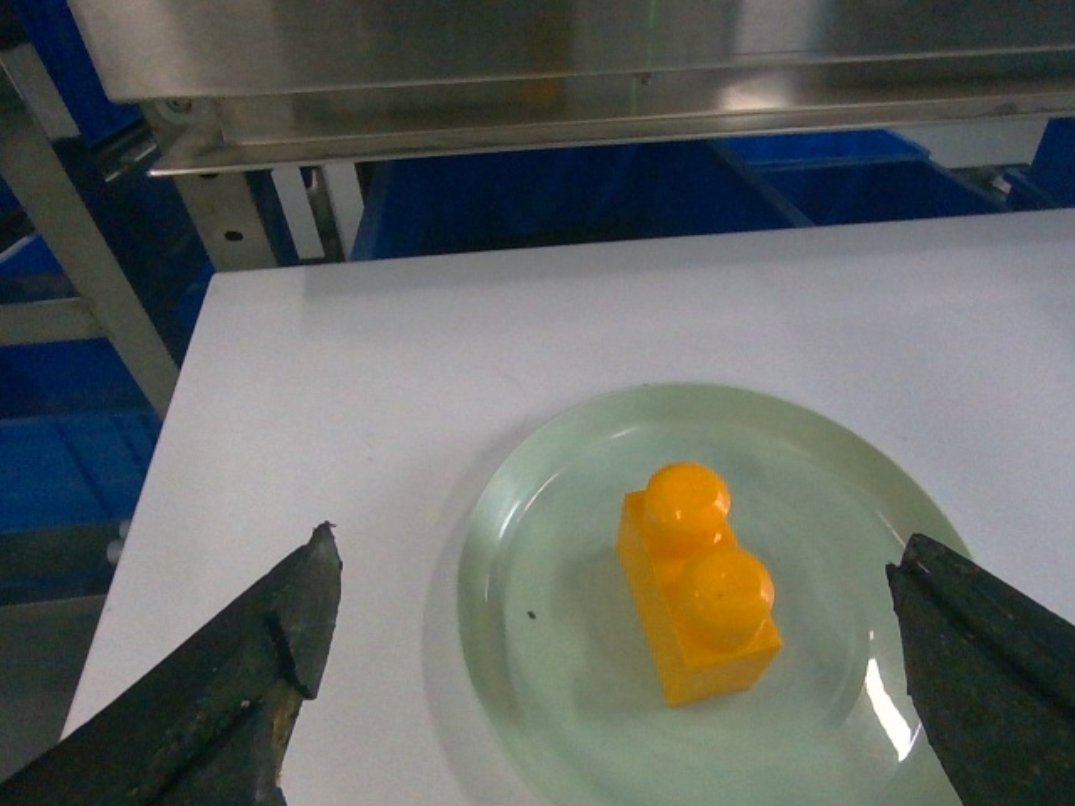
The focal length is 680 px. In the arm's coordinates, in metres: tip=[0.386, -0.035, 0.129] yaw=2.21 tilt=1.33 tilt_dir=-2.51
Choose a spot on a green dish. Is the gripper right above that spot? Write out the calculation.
Green dish: at (555, 674)
Where the gripper would land: below the picture
Error right in the picture ≈ -0.012 m
Error up in the picture ≈ 0.048 m
Picture right, in the arm's axes = (cos(yaw), sin(yaw)) = (cos(2.21), sin(2.21)) = (-0.597, 0.803)
Picture up, in the arm's axes = (-sin(yaw), cos(yaw)) = (-0.803, -0.597)
Move = error right × picture right + error up × picture up = -0.012 × (-0.597, 0.803) + 0.048 × (-0.803, -0.597) = (-0.031, -0.038) m
Goal = tip + move = (0.386, -0.035) + (-0.031, -0.038) = (0.355, -0.073) m
Length of the move = √((-0.031)² + (-0.038)²) = 0.049 m
Lined up (within 0.02 m)? 0.049 ≥ 0.02, so no
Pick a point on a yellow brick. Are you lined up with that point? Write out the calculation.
Yellow brick: at (697, 585)
Where the gripper would land: below the picture
Error right in the picture ≈ 0.030 m
Error up in the picture ≈ 0.047 m
Picture right, in the arm's axes = (cos(yaw), sin(yaw)) = (cos(2.21), sin(2.21)) = (-0.597, 0.803)
Picture up, in the arm's axes = (-sin(yaw), cos(yaw)) = (-0.803, -0.597)
Move = error right × picture right + error up × picture up = 0.030 × (-0.597, 0.803) + 0.047 × (-0.803, -0.597) = (-0.056, -0.004) m
Goal = tip + move = (0.386, -0.035) + (-0.056, -0.004) = (0.330, -0.039) m
Length of the move = √((-0.056)² + (-0.004)²) = 0.056 m
Lined up (within 0.02 m)? 0.056 ≥ 0.02, so no
